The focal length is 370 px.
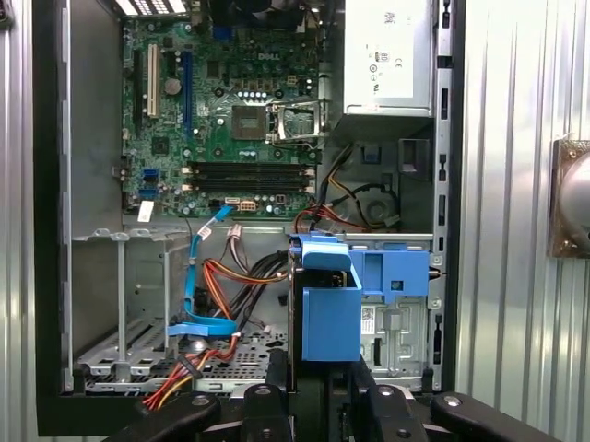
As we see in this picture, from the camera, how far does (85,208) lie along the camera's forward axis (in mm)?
368

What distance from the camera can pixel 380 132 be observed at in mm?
380

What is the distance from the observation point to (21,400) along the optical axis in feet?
1.564

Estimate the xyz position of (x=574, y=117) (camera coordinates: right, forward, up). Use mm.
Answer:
(381, 490, 148)

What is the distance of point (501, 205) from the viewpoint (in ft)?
1.610

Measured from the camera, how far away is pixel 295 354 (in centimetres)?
12.7

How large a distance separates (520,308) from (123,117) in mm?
582

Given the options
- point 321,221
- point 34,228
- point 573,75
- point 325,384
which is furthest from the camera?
point 573,75

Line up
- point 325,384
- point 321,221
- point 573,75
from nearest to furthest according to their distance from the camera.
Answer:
point 325,384, point 321,221, point 573,75

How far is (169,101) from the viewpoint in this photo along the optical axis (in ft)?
1.482

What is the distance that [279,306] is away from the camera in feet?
1.579

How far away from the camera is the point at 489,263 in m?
0.494

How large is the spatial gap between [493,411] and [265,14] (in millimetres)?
407

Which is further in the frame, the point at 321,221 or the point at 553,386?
the point at 553,386

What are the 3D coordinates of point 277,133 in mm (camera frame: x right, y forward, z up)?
(-21, 455, 115)

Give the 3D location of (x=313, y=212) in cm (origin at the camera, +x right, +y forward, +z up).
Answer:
(2.2, 42.2, 1.6)

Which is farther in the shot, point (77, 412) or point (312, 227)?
point (312, 227)

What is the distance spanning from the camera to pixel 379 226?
18.20 inches

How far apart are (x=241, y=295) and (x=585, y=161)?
0.469 m

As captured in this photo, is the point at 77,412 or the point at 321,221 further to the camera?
the point at 321,221

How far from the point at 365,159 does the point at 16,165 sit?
453 millimetres

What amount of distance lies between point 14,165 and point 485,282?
25.35 inches

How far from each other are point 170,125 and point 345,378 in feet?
1.344
